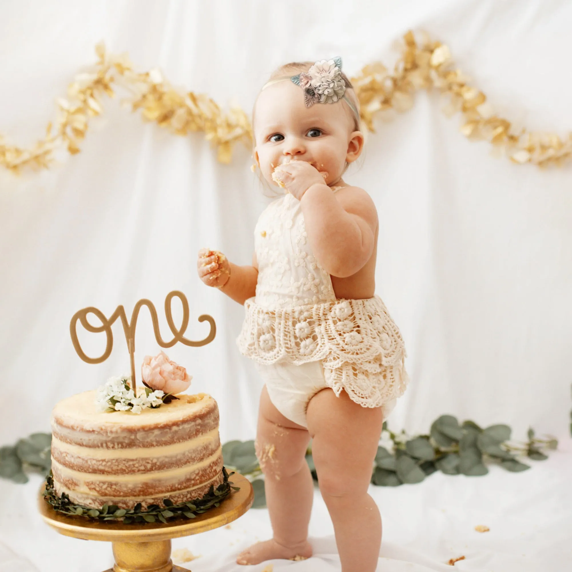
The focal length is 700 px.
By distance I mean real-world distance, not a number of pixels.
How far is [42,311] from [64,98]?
2.24ft

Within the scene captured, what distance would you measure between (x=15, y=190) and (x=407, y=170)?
1262 mm

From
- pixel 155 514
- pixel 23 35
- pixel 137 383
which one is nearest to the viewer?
pixel 155 514

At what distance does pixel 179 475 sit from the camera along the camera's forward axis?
1302 mm

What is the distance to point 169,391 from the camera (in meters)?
1.42

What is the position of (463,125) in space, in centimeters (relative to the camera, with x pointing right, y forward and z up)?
(58, 228, 52)

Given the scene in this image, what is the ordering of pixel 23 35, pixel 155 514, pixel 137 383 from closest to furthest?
pixel 155 514, pixel 137 383, pixel 23 35

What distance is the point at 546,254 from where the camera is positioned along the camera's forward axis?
232 centimetres

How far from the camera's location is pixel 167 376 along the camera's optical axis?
1.42 meters

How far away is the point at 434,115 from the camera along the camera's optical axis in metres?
2.29

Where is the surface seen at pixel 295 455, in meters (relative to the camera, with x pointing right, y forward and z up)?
(0.02, 1.61, -0.39)

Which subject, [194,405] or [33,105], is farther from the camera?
[33,105]

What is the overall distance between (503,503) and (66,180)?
1672 millimetres

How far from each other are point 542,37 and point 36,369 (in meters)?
1.95

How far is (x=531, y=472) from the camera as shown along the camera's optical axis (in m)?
2.22

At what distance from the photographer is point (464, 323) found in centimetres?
237

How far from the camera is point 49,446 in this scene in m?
2.21

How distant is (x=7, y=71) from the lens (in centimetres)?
216

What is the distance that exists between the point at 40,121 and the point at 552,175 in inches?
65.6

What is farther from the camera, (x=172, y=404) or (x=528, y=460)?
(x=528, y=460)

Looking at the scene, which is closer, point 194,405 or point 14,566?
point 194,405

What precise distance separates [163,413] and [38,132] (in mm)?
1267

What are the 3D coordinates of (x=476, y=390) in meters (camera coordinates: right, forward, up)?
(0.65, 2.39, -0.36)
